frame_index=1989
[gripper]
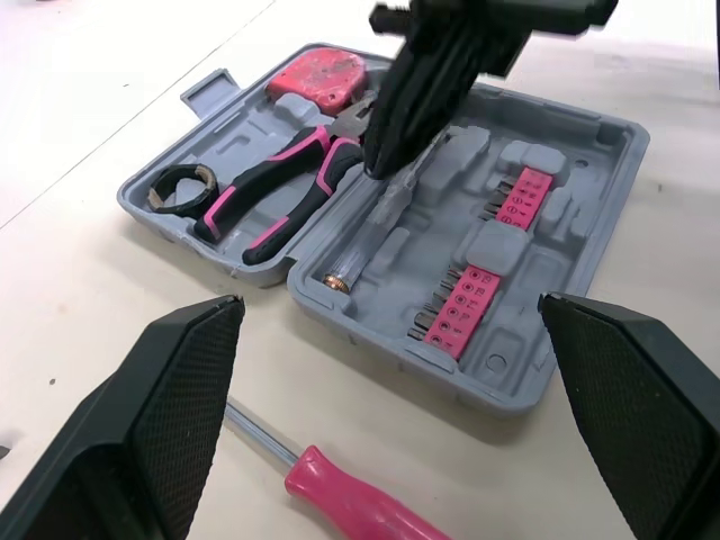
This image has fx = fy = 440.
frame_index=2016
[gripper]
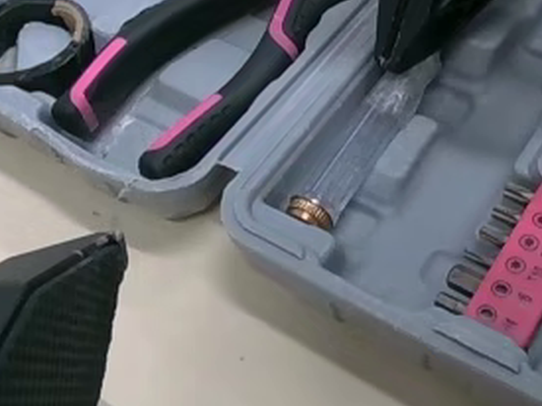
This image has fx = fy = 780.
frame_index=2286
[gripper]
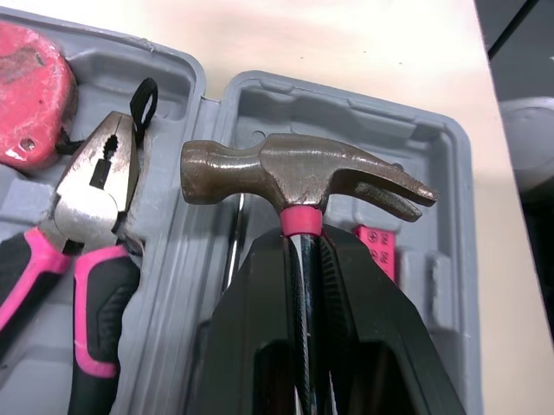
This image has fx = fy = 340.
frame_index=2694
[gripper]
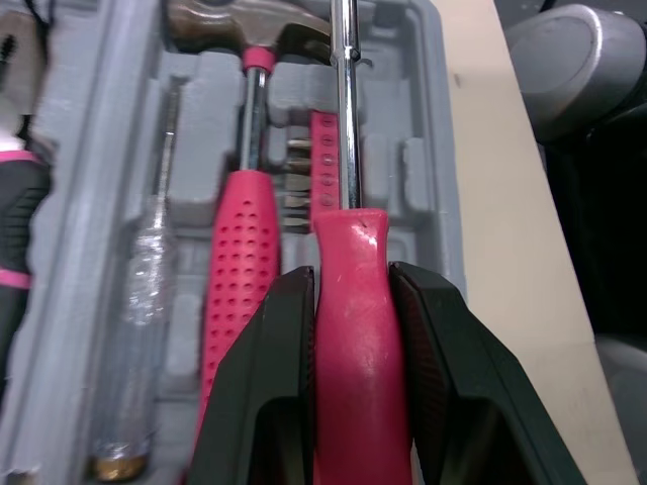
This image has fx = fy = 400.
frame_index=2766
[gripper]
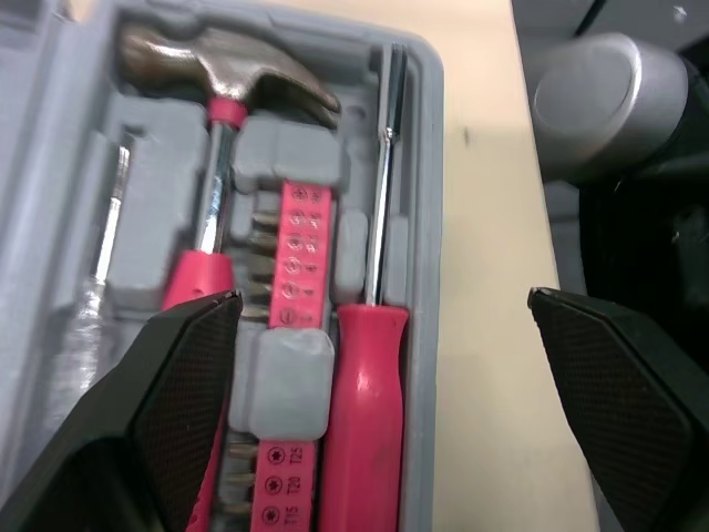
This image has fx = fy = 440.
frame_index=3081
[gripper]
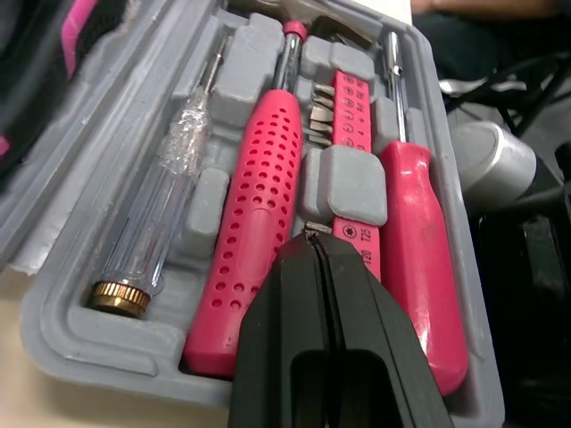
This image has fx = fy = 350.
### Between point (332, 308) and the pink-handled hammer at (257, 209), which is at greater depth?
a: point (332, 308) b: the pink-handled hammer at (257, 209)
b

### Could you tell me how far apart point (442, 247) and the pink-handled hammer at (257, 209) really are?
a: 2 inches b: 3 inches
a

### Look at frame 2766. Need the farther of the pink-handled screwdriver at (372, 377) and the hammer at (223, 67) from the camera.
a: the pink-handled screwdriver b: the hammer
b

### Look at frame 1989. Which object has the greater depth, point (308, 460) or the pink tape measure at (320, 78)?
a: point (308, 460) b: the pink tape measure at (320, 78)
b

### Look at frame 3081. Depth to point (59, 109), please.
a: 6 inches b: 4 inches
b

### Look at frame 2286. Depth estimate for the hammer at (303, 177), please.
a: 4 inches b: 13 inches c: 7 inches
a

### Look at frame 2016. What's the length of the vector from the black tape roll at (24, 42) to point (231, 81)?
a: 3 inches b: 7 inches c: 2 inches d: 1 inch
a

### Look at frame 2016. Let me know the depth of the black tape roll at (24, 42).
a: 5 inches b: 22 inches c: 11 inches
c

